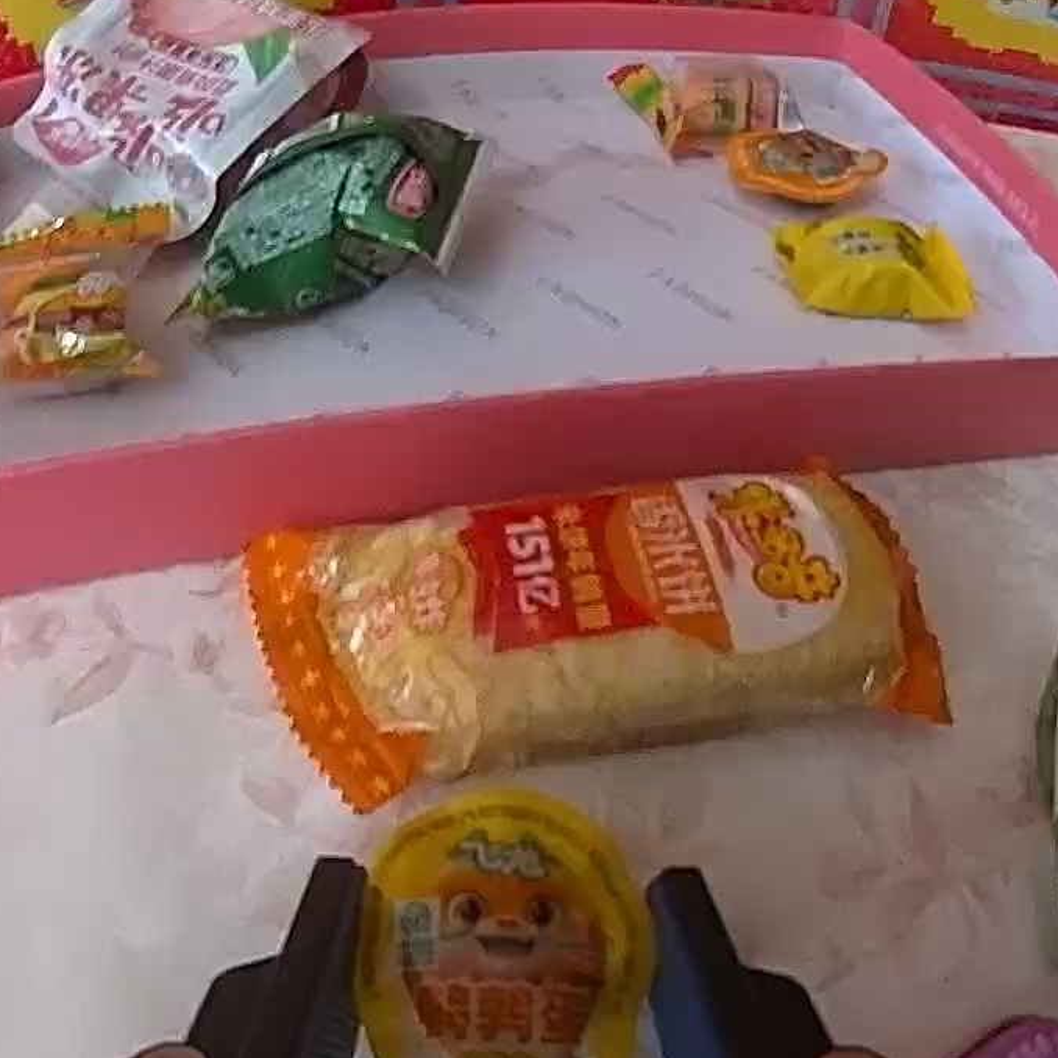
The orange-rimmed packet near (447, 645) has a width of 1.5 inches.
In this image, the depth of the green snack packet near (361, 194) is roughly 6.5 inches.
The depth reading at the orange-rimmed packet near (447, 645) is 5.1 inches.
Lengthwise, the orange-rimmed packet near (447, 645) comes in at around 3.9 inches.
